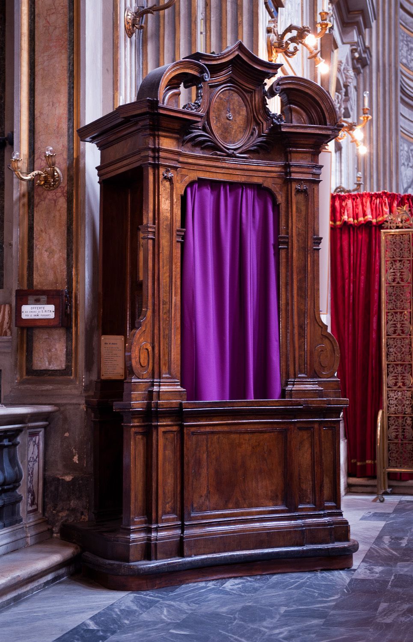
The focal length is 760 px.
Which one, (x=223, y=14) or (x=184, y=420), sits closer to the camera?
(x=184, y=420)

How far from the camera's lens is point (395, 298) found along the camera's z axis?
7.34m

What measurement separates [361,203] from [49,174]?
3728 mm

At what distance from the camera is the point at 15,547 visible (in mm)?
4504

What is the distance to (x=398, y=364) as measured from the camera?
7.31 metres

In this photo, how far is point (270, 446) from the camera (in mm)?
4695

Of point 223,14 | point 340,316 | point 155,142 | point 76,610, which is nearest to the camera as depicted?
point 76,610

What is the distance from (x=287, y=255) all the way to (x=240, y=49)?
131 centimetres

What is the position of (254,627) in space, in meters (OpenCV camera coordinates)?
(0.22, 1.43, 3.54)

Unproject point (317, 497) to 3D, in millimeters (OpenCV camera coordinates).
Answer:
(694, 1108, 4738)

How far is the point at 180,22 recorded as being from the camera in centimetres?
611

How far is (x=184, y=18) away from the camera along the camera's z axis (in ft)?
20.1

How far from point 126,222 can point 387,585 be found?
9.29 feet

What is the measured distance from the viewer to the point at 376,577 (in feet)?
14.3

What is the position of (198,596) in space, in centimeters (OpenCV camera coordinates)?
(-4, 147, 404)

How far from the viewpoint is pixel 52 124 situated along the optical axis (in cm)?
511

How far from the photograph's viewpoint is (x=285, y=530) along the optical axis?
15.0 feet

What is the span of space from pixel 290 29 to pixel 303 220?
7.87 ft

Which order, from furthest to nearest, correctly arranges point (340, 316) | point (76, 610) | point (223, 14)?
point (340, 316) → point (223, 14) → point (76, 610)

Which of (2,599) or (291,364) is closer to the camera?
(2,599)

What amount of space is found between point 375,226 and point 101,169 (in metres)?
3.61

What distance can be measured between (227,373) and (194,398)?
0.86 ft

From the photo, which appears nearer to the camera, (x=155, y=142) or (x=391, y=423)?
(x=155, y=142)
